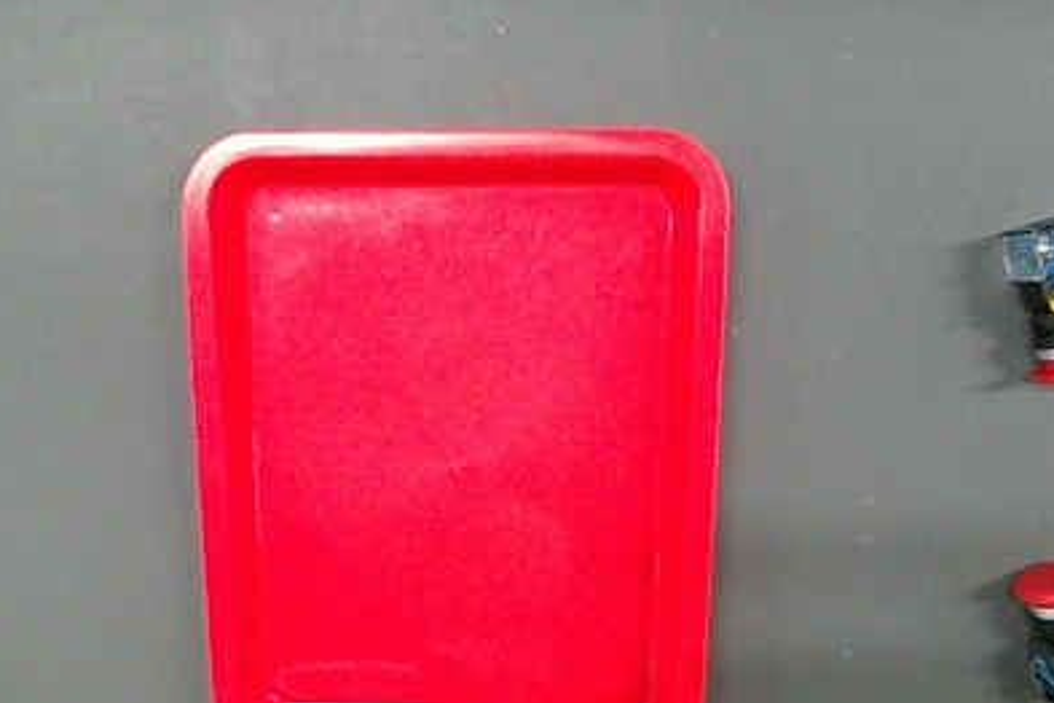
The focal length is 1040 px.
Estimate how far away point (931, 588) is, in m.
0.558
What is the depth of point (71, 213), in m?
0.537
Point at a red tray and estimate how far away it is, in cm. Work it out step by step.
Location: (451, 449)
Edges: (197, 452), (720, 452)
Apparent size = 720 − 197 = 523 px
Real size ≈ 26.8 cm
Depth = focal length × real size ÷ apparent size = 1040 × 26.8 ÷ 523 = 53.3 cm
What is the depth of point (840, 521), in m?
0.553
